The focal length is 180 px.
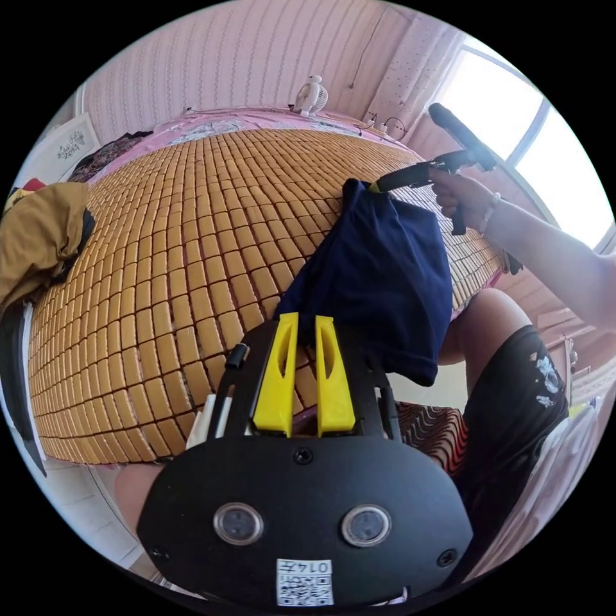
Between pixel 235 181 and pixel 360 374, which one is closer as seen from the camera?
pixel 360 374

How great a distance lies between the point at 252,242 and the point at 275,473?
0.854 ft

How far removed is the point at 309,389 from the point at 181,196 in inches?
16.11

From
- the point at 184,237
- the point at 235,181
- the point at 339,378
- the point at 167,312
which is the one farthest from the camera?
the point at 235,181

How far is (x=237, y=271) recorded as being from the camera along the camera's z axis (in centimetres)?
21.7

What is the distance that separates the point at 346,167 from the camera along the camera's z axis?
0.422m

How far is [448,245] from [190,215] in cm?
57.3

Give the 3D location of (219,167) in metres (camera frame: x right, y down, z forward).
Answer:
(-0.224, -0.355, 0.319)

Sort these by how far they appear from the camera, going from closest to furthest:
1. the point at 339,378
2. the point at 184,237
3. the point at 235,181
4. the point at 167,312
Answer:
the point at 339,378
the point at 167,312
the point at 184,237
the point at 235,181

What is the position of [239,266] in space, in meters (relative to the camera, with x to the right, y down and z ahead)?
(-0.094, -0.061, 0.220)

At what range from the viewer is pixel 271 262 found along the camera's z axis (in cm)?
23.2

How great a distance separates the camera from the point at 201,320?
0.182 metres

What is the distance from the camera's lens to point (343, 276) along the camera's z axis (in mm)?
229

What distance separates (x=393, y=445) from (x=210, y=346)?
184 mm

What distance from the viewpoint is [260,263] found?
0.228 metres

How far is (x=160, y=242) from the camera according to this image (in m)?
0.205

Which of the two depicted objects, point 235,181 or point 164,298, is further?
point 235,181

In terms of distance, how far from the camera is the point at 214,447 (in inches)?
1.75

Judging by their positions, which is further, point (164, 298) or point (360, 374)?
point (164, 298)

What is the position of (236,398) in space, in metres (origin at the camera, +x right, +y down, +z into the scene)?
(-0.031, 0.035, 0.066)

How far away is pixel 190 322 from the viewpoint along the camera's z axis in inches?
6.99

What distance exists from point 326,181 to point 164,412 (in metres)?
0.516

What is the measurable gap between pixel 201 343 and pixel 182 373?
3.8cm
